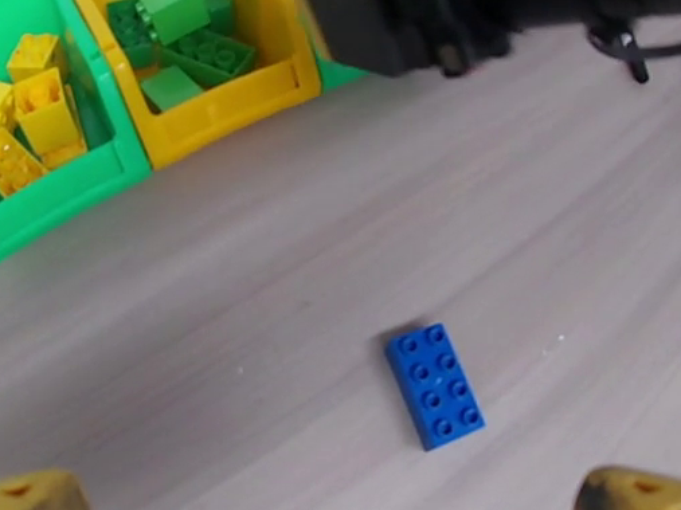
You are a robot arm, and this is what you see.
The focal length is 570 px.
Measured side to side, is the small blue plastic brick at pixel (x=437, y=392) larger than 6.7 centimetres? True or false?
False
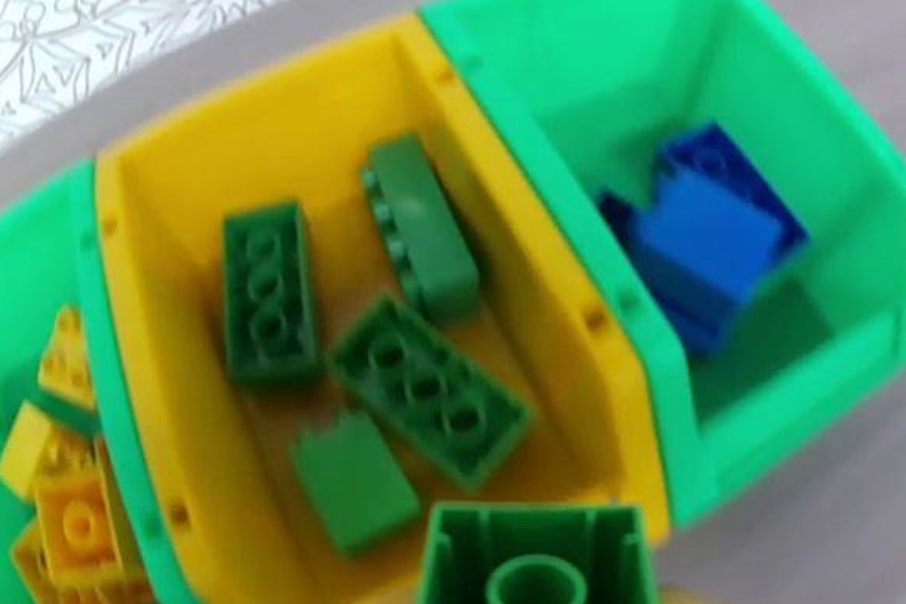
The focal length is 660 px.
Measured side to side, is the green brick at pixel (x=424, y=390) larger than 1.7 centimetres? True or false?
True
